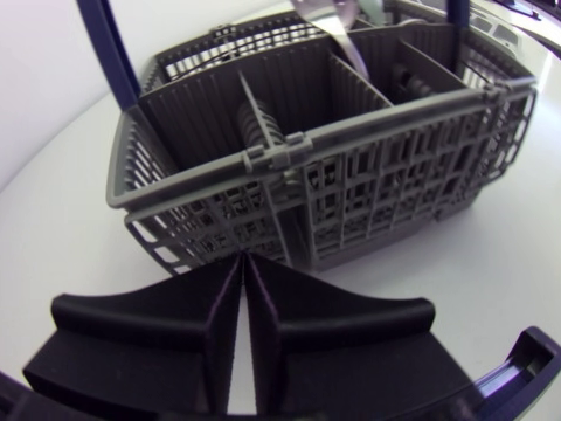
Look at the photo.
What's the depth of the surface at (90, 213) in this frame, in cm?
about 24.1cm

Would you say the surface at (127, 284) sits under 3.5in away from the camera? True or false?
false

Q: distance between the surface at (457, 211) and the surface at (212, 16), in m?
about 0.664m

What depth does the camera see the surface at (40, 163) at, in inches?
about 13.6in

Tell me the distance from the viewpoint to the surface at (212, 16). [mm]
about 517mm

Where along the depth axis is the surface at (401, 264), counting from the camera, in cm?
about 16.5cm

